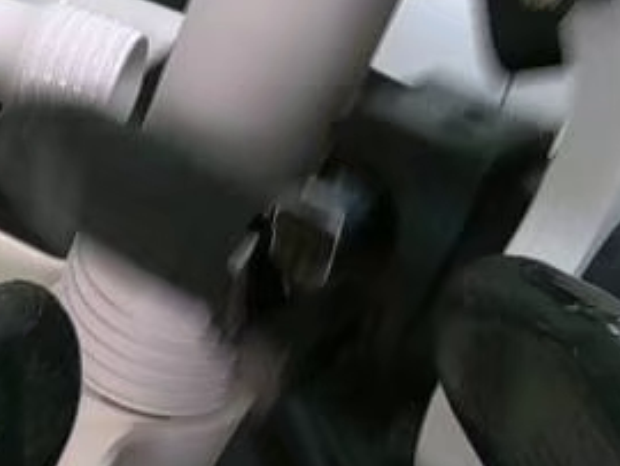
distance camera to point 26,384	3.2 inches.
greater camera distance (point 118,439, point 584,239)	Point 118,439.
greater camera distance (point 595,141, point 504,301)	Point 595,141.
depth margin point 122,53 over point 575,350	9.7 inches.
point-to-point distance point 118,439–point 504,301	5.5 inches.
distance point 122,53 to point 26,384	10.2 inches.
measured distance point 595,141 to point 575,350	3.2 inches.
